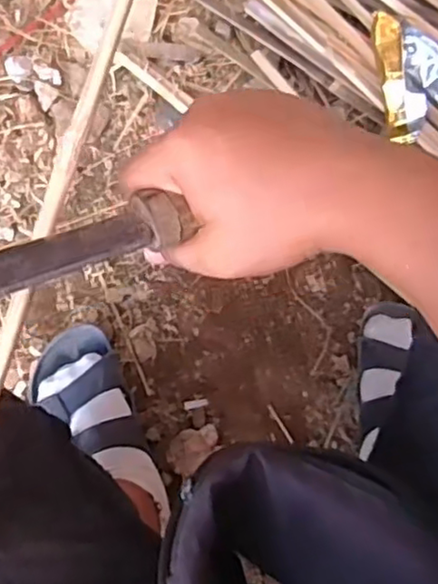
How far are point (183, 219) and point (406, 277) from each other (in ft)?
0.347

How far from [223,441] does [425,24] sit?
0.539 meters

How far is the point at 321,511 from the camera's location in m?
0.342

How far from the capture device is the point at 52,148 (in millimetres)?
787

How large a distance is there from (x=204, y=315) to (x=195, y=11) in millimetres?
390

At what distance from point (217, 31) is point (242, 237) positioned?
0.578m

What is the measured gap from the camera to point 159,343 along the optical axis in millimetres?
779

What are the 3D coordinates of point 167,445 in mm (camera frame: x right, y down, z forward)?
(-59, 170, 748)

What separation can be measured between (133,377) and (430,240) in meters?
0.546

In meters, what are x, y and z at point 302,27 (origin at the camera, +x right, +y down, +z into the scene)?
(0.099, -0.317, 0.740)

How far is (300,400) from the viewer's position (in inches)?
30.28

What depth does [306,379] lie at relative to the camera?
0.774m

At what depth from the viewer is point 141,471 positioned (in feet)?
2.263

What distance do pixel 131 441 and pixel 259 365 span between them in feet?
0.565

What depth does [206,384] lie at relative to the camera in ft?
2.522

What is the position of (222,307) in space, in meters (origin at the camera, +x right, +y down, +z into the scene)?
(0.004, 0.016, 0.790)

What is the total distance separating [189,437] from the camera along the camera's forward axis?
0.738 meters

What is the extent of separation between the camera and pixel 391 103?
2.353 ft
